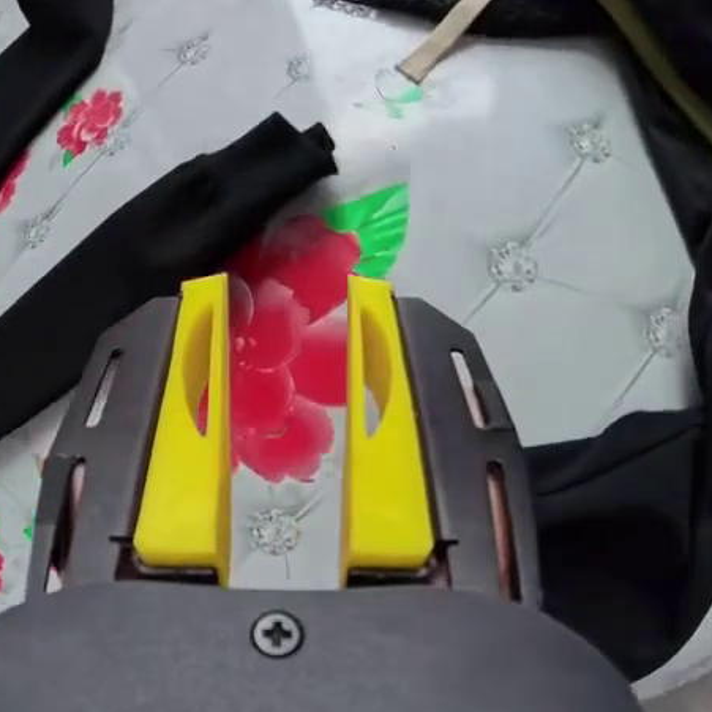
Depth-wise, the point at (68, 22) or the point at (621, 540): which comes first? the point at (621, 540)
how far is the point at (569, 206) from the point at (621, 540) in real life I get 9 inches.
What depth does the camera see the point at (229, 177) at? It's 12 inches away.
Give the 3D distance separating the point at (643, 131) and the point at (332, 286). Somewhere around 12 inches.
